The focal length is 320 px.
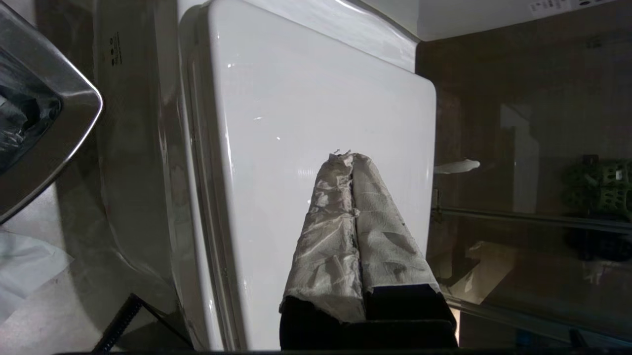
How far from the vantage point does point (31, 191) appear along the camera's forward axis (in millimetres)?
291

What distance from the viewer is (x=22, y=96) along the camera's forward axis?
1.046 feet

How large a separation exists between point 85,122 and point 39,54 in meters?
0.07

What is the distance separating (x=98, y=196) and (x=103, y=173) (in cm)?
4.8

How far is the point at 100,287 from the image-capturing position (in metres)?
0.60

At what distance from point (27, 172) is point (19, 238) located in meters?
0.33

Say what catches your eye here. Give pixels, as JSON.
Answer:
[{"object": "lid", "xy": [296, 123]}]

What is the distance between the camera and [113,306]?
611 mm

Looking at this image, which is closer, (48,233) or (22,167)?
(22,167)

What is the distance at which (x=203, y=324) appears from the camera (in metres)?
0.29

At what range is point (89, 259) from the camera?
1.920 ft

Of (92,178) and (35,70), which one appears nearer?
(35,70)

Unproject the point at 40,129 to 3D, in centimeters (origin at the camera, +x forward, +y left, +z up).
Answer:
(31.1, 27.3, 5.0)

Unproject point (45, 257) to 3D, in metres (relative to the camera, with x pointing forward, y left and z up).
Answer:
(0.537, 0.464, -0.131)

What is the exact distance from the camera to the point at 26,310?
0.52 m

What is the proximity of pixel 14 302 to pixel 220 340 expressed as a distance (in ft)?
1.49

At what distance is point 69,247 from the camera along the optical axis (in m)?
0.56
